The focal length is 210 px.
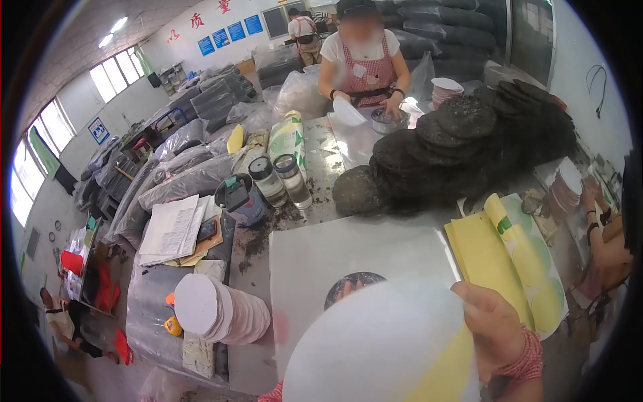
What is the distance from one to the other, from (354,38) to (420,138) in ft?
2.10

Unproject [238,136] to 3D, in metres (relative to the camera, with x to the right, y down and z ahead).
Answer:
(-0.404, -0.313, 0.869)

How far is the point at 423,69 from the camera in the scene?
4.577 ft

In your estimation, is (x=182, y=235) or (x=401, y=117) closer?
(x=182, y=235)

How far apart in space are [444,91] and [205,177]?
112.8 centimetres

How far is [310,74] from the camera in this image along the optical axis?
1653 millimetres

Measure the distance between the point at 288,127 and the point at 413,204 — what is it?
2.345ft

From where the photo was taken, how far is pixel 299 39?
95.18 inches

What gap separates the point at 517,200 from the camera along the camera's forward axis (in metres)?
0.47

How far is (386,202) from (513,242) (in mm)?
420

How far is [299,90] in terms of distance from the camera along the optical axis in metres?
1.65

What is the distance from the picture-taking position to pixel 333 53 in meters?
0.81

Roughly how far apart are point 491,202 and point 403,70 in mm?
833

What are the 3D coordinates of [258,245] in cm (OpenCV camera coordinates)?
(-21.7, 14.0, 64.0)

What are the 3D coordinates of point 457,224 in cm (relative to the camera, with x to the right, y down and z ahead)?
(38.1, 6.1, 49.8)

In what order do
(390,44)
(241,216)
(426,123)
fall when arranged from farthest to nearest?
(390,44)
(241,216)
(426,123)

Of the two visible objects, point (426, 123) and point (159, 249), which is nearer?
point (426, 123)

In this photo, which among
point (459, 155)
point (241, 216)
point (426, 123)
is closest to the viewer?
point (459, 155)

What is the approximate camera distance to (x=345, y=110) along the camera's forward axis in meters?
0.70

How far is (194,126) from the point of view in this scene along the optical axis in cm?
190.7

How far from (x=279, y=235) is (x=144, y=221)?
0.94m

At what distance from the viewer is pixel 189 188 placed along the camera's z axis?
83.0cm
